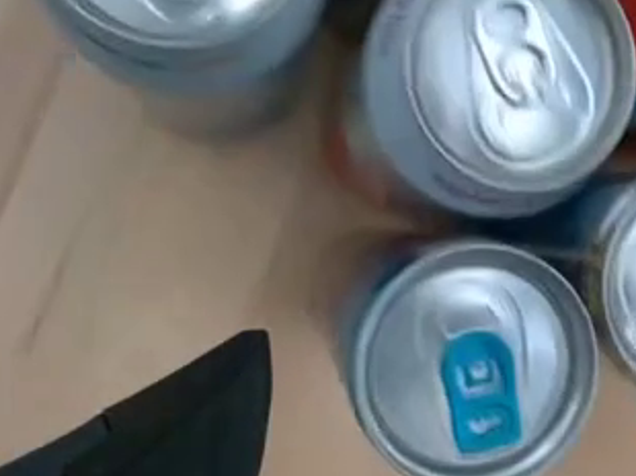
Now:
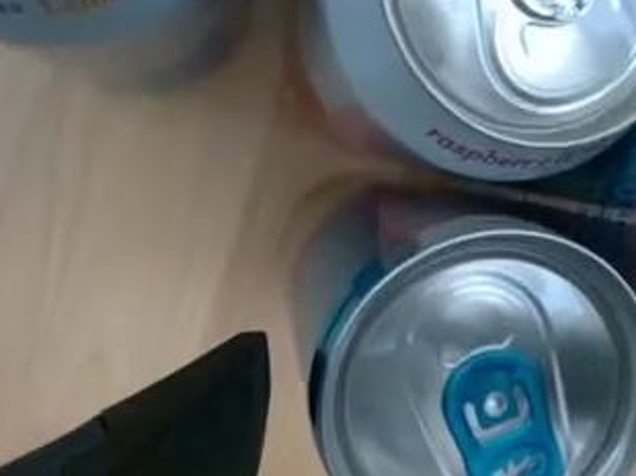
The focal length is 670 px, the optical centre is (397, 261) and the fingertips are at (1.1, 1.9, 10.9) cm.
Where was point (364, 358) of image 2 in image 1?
[386, 331]
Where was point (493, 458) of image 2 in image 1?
[472, 412]
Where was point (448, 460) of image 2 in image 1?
[440, 410]
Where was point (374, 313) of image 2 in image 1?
[394, 299]
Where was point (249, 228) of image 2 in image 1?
[277, 259]
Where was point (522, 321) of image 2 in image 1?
[497, 312]
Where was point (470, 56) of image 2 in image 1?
[462, 125]
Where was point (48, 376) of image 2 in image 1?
[97, 365]
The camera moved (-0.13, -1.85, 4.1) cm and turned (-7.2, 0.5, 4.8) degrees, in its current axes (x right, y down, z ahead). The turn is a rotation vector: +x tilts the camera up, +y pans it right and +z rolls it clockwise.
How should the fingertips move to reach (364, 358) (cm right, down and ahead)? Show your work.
Same point in image 1: (386, 331)
Lens distortion: small
Corrected for the turn = (386, 331) rotated by (7.2, -0.5, -4.8) degrees = (383, 248)
Disparity in y = 248 - 358 = -110 px
Pixels from centre = 248 - 261 = -13 px
Depth = (focal length · move down - pixels from centre · move ahead) / disparity = (670 · (-1.85) - (-13) · 4.1) / (-110) = (-1239.5 - (-53.3)) / (-110) = -1186.2 / (-110) = 10.8 cm
Right of the camera = (x - centre x) · depth / focal length = (364 - 397) · 10.8 / 670 = -0.5 cm
Down from the camera = (y - centre y) · depth / focal length = (358 - 261) · 10.8 / 670 = 1.6 cm
Offset = (right, down, depth) - fingertips = (-0.5, 1.6, 10.8) - (1.1, 1.9, 10.9) = (-1.6, -0.3, -0.1) cm
Between the fingers? yes
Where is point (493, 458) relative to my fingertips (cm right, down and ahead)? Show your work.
Same point in image 1: (472, 412)
Lens distortion: small
Corrected for the turn = (472, 412) rotated by (7.2, -0.5, -4.8) degrees = (473, 319)
Disparity in y = 319 - 458 = -139 px
Pixels from centre = 319 - 261 = 58 px
Depth = (focal length · move down - pixels from centre · move ahead) / disparity = (670 · (-1.85) - 58 · 4.1) / (-139) = (-1239.5 - 237.8) / (-139) = -1477.3 / (-139) = 10.6 cm
Right of the camera = (x - centre x) · depth / focal length = (493 - 397) · 10.6 / 670 = 1.5 cm
Down from the camera = (y - centre y) · depth / focal length = (458 - 261) · 10.6 / 670 = 3.1 cm
Offset = (right, down, depth) - fingertips = (1.5, 3.1, 10.6) - (1.1, 1.9, 10.9) = (0.4, 1.2, -0.3) cm
Between the fingers? maybe
